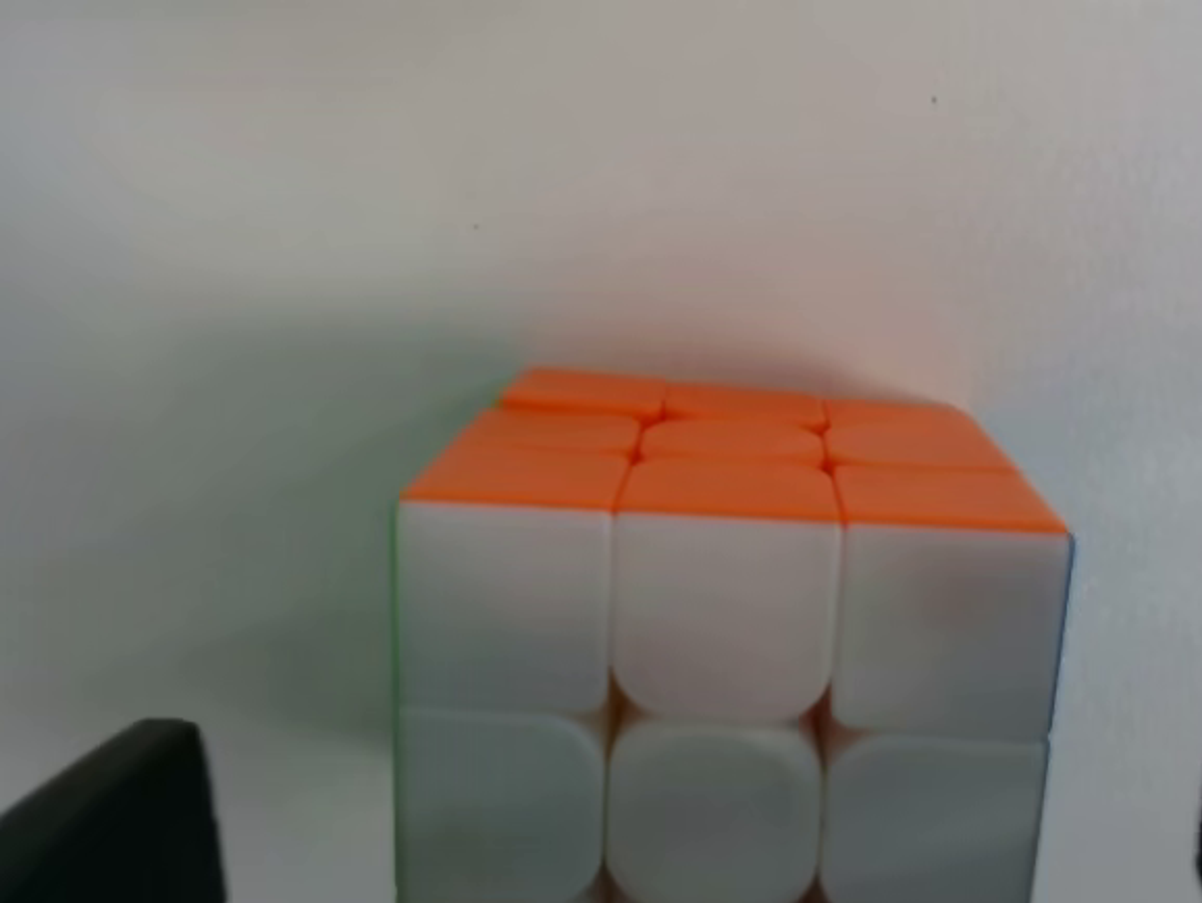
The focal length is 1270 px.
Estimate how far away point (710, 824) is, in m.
0.112
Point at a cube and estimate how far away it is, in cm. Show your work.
Location: (959, 556)
Endpoints: (840, 599), (1062, 608)
Size in pixels = √((1062 − 840)² + (608 − 599)²) = 222 px
Actual size ≈ 1.8 cm
Depth = focal length × actual size / size in pixels = 1270 × 1.8 / 222 = 10.3 cm
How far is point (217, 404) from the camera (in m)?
0.155
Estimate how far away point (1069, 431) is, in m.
0.152
